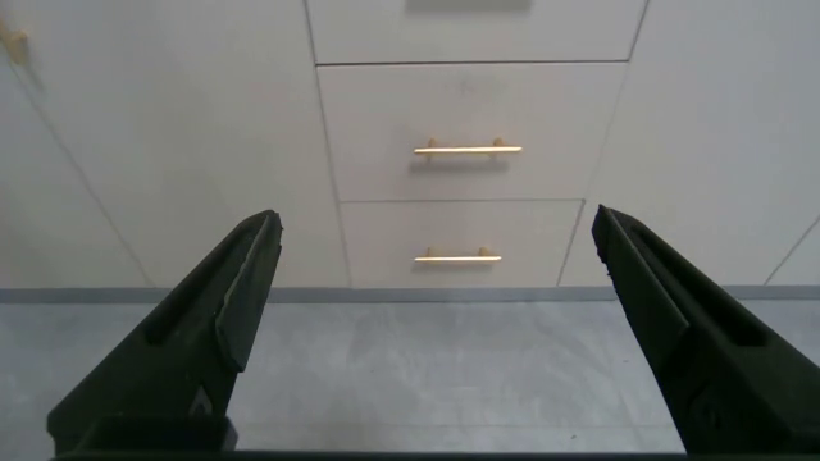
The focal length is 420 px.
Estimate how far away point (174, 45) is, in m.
0.549
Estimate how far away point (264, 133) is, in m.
0.643
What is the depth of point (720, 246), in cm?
82.3
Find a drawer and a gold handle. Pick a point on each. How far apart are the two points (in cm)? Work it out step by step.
Drawer: pixel (522, 229), depth ~ 80.2 cm
Gold handle: pixel (484, 256), depth ~ 83.9 cm
Gap across the image ~ 8.4 cm
Depth gap = 83.9 - 80.2 = 3.7 cm
Straight-line distance = sqrt(gap across the image**2 + depth gap**2) = sqrt(8.4**2 + 3.7**2) = 9.2 cm
